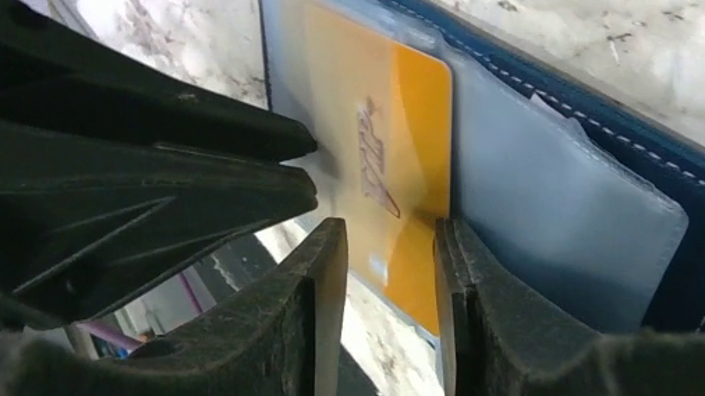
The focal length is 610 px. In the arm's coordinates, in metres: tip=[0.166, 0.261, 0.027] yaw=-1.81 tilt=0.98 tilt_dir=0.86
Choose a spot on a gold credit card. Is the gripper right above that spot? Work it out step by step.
Gold credit card: pixel (369, 87)
Where the gripper would land: (421, 217)
Error right in the image ≈ -0.018 m
Error up in the image ≈ 0.031 m
Image right, in the arm's axes = (cos(yaw), sin(yaw)) = (cos(-1.81), sin(-1.81)) = (-0.237, -0.972)
Image up, in the arm's axes = (-sin(yaw), cos(yaw)) = (0.972, -0.237)
Move = error right × image right + error up × image up = -0.018 × (-0.237, -0.972) + 0.031 × (0.972, -0.237) = (0.034, 0.010) m
Goal = tip + move = (0.166, 0.261) + (0.034, 0.010) = (0.200, 0.271) m
Distance to move = √(0.034² + 0.010²) = 0.035 m
Lined up (within 0.02 m)? 0.035 ≥ 0.02, so no
